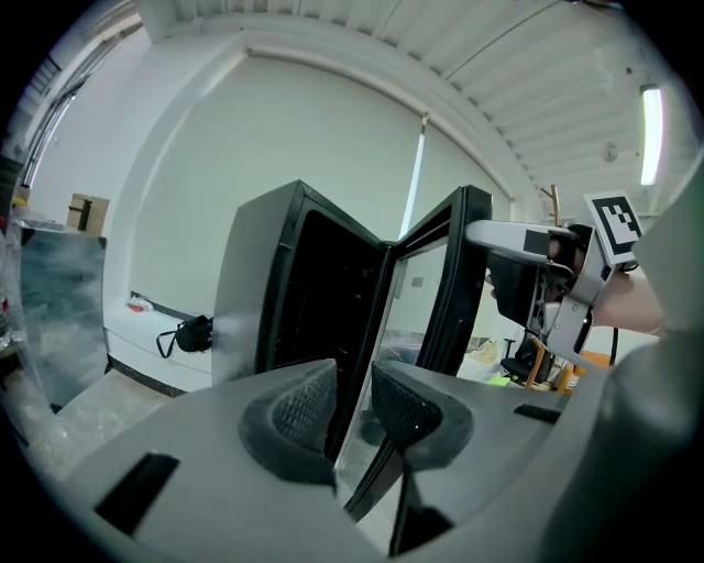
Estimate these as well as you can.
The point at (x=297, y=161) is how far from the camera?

About 868 millimeters from the camera.

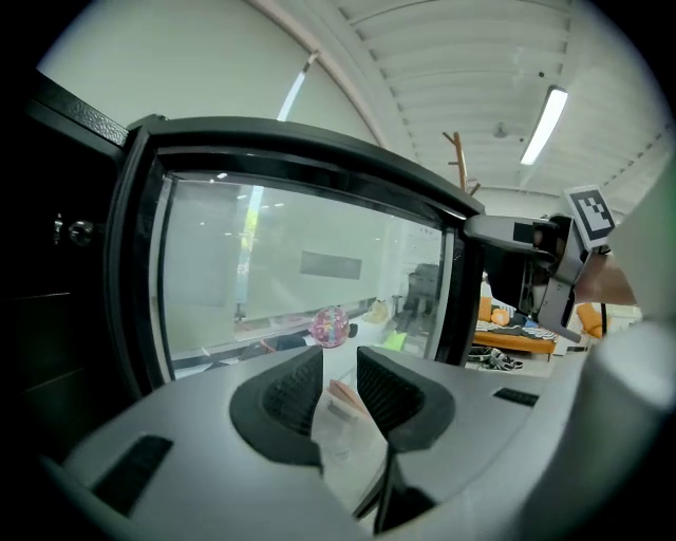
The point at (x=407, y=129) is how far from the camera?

About 1736 millimeters from the camera.

